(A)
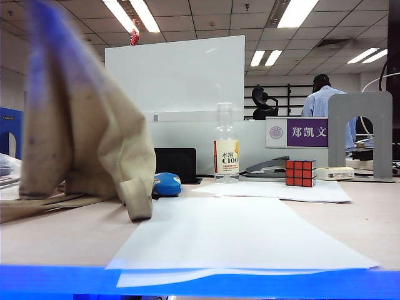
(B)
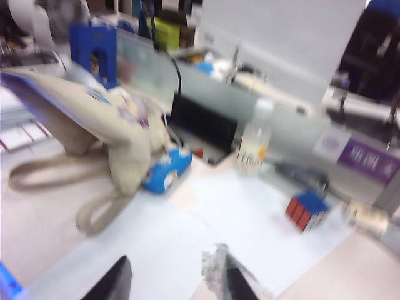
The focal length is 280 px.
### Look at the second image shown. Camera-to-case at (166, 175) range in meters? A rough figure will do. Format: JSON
{"value_m": 0.63}

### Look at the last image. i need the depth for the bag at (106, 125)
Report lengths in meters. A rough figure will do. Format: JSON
{"value_m": 0.48}

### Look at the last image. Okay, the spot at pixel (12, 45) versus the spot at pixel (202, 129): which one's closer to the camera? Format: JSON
{"value": "spot at pixel (202, 129)"}

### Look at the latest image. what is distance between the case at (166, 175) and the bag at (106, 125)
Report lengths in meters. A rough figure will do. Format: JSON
{"value_m": 0.19}

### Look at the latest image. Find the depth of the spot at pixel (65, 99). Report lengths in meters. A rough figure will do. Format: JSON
{"value_m": 0.43}

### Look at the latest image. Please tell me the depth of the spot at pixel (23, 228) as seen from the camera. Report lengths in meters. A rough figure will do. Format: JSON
{"value_m": 0.52}

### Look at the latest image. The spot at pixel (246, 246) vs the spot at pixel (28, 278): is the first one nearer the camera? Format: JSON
{"value": false}

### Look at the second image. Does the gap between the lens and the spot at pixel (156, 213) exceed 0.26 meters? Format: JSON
{"value": true}

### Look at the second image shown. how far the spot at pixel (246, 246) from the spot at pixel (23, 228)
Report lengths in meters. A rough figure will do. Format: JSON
{"value_m": 0.41}

